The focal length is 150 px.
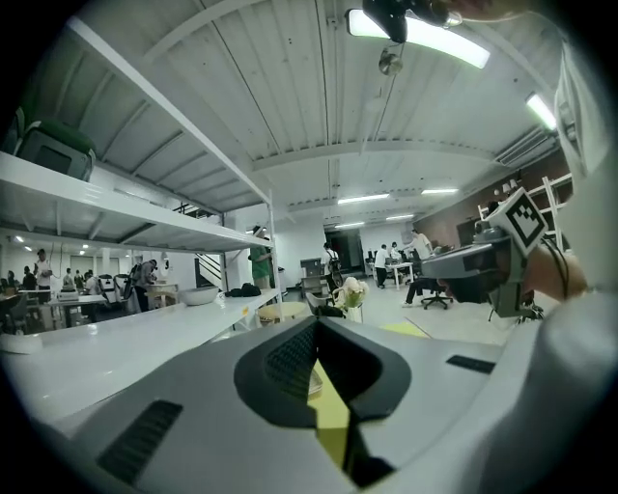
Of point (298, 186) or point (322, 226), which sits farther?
point (322, 226)

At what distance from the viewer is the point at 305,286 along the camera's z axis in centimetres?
477.1

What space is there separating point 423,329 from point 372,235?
3.901 metres

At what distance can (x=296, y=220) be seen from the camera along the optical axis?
17.025ft

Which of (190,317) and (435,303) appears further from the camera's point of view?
(435,303)

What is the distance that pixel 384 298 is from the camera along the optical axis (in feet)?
10.993

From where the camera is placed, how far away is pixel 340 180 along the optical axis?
3026 mm

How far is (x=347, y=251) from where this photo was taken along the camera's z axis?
5.168m

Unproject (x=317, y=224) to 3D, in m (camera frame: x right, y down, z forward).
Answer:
(0.255, -0.792, 5.101)

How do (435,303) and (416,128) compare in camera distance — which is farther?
(435,303)

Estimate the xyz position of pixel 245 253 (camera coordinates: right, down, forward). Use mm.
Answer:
(-747, 77, 1616)

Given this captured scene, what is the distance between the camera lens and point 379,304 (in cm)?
305.0

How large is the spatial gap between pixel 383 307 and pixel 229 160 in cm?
346.7

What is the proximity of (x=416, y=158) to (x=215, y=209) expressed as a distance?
136.06 inches

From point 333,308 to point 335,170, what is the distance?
2.428m

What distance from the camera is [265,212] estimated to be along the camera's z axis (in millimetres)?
4725

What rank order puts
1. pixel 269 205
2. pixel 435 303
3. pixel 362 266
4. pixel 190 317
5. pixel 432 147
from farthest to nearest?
pixel 362 266
pixel 435 303
pixel 432 147
pixel 269 205
pixel 190 317

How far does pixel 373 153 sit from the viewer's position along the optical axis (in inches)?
73.36

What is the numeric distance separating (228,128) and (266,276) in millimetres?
2293

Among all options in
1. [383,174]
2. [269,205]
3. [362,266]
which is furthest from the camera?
[362,266]

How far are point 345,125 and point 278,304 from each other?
2287mm

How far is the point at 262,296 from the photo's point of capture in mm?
968

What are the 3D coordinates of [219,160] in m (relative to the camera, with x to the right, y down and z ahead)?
(-0.489, -0.467, 0.649)
